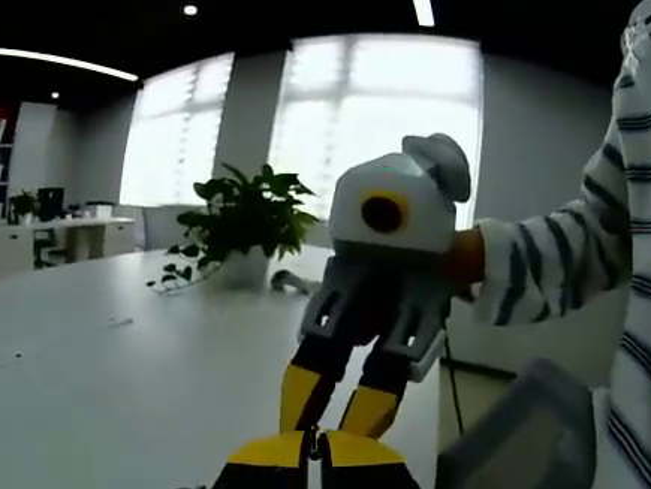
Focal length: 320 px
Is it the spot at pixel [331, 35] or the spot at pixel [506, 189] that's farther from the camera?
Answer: spot at pixel [331, 35]
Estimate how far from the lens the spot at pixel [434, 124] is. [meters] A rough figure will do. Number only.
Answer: 2.3
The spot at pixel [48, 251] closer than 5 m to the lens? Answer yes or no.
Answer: yes
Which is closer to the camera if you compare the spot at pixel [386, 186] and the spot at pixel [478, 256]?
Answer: spot at pixel [386, 186]
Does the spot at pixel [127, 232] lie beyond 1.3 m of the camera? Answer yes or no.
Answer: yes
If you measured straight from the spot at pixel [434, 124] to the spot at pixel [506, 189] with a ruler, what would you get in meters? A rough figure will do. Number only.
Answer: 0.8
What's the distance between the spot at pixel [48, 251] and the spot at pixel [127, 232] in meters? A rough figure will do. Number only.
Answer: 1.6
